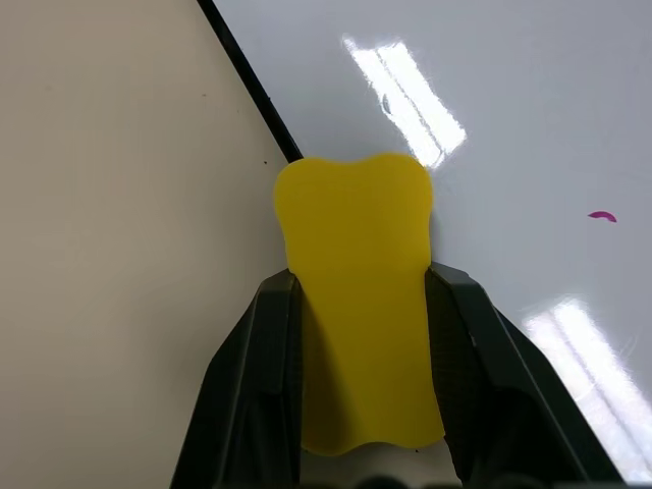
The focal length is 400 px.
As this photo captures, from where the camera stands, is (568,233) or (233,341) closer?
(233,341)

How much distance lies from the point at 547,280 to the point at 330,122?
0.07 m

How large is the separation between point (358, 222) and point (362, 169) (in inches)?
0.48

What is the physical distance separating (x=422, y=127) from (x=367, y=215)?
0.121ft

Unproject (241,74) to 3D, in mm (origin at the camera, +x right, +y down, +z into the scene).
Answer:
(-23, -49, 116)

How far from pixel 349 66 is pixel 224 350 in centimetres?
8.5

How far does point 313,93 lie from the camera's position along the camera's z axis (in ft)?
0.37

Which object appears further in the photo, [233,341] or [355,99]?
[355,99]

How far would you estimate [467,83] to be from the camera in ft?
0.36

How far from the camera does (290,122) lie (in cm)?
11.2

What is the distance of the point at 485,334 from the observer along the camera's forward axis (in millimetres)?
67

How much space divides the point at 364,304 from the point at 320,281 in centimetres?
1.1

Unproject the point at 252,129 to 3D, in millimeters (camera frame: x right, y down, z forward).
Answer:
(-20, -33, 114)

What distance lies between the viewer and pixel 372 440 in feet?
0.28

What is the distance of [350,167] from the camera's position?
9.2cm

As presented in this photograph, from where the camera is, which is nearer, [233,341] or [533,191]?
[233,341]

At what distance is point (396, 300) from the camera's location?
89mm

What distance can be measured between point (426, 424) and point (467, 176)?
2.50 inches

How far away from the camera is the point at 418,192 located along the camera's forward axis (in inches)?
3.60

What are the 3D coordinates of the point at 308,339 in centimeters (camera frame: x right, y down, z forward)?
(-0.3, 2.1, 8.9)

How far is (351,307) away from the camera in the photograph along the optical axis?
3.52 inches
